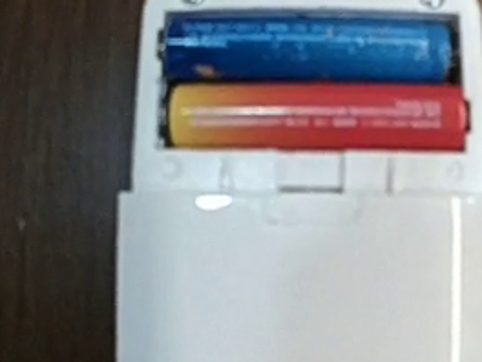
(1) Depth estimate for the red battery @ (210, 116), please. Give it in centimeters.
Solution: 8.1
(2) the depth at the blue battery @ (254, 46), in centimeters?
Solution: 8.4
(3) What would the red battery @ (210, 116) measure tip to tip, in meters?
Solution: 0.040
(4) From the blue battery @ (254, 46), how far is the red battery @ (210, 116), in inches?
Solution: 0.5
